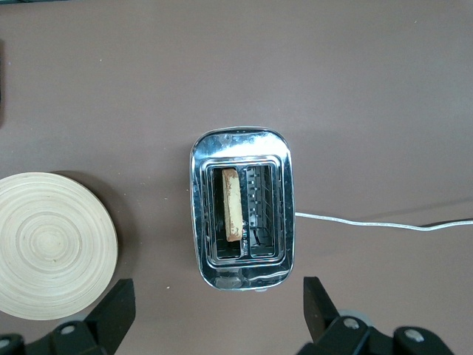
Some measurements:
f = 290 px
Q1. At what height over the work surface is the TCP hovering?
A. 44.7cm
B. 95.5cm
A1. A

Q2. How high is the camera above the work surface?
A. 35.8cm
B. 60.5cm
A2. B

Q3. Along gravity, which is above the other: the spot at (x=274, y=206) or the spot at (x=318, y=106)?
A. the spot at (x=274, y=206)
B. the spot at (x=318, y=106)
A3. A

